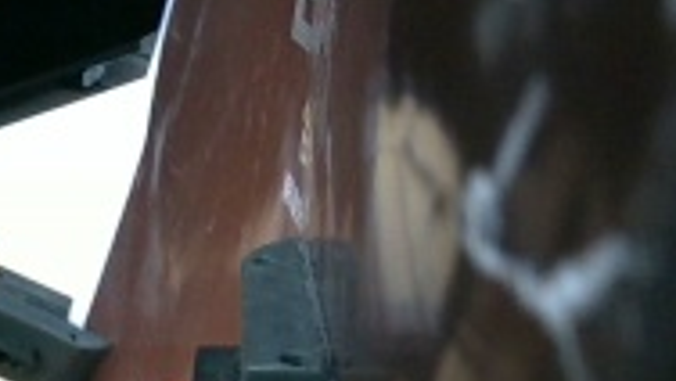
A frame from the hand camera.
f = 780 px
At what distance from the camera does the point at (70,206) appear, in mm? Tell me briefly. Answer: From the viewpoint of this photo, the point at (70,206) is 408 mm away.
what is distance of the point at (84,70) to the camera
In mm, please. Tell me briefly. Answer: The distance between the lens and the point at (84,70) is 1770 mm.
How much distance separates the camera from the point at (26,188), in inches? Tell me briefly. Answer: Looking through the camera, the point at (26,188) is about 16.5 in away.
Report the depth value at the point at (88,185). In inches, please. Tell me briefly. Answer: Measured from the camera, the point at (88,185) is 16.7 in away.
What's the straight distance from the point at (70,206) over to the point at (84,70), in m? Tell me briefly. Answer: From the point at (70,206) to the point at (84,70) it is 1.460 m.
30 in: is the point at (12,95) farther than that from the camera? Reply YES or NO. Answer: YES.
